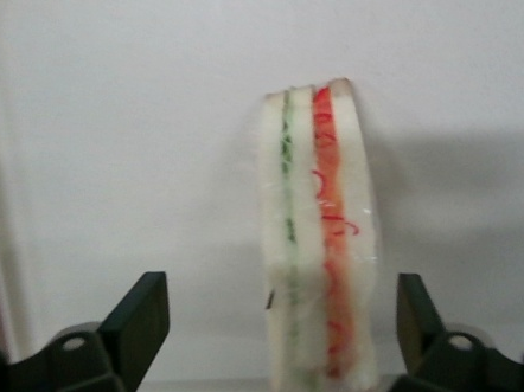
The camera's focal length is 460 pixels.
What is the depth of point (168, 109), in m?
0.25
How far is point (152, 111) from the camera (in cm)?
25.1
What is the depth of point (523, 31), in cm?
23.3
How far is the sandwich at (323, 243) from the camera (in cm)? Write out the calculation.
Actual size ≈ 4.9 cm
Endpoints: (261, 248), (379, 240)
Size in the image = √((379 − 261)² + (248 − 240)²) = 118 px
Depth = focal length × actual size ÷ size in the image = 460 × 4.9 ÷ 118 = 19.1 cm
